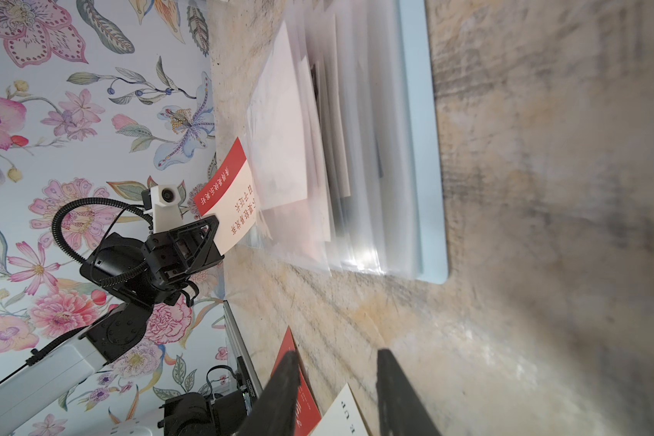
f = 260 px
- How far forward along the approach axis does the red card at (307, 411) sit relative to the gripper's fingertips?
- 9.6cm
- Tell me whether the red card at (307, 411) is above or below the gripper axis in the wrist view, and how far.
- 19.8cm down
- Exercise: find the lateral displacement from the fingertips to the red card at (307, 411).
- 3.1cm left
